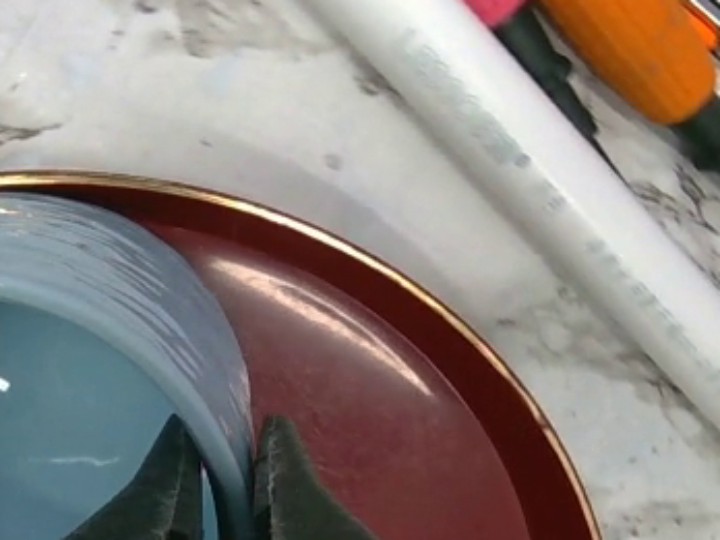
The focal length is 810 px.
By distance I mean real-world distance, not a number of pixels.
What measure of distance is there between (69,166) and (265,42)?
59 mm

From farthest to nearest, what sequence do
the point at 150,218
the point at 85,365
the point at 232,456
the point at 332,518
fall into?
the point at 150,218 > the point at 85,365 > the point at 232,456 > the point at 332,518

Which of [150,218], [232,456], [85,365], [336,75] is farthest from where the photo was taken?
[336,75]

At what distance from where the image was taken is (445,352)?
0.216m

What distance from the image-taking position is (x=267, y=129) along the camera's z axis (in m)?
0.213

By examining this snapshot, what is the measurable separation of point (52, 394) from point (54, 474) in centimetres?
1.9

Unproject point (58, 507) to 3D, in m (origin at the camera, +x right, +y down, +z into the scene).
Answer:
(-0.068, 0.053, 0.173)

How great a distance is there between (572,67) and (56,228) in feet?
0.480

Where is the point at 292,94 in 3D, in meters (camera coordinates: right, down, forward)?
(-0.018, -0.046, 0.214)

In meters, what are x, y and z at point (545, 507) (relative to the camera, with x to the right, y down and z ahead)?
(0.053, 0.068, 0.235)

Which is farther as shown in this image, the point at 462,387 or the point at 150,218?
the point at 462,387

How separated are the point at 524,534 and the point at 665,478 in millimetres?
51

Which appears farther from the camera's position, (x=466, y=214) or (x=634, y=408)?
(x=634, y=408)

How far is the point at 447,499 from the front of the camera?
0.777 feet

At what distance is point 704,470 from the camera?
0.265m

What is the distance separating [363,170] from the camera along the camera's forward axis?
0.728ft

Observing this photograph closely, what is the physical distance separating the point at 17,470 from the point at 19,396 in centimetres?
1.7

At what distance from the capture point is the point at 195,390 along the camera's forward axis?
116mm

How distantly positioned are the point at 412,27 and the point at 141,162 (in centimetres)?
7.4

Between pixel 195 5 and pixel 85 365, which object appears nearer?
pixel 85 365

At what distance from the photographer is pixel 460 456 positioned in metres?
0.236

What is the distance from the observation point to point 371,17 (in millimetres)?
194

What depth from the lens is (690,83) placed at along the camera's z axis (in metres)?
0.223
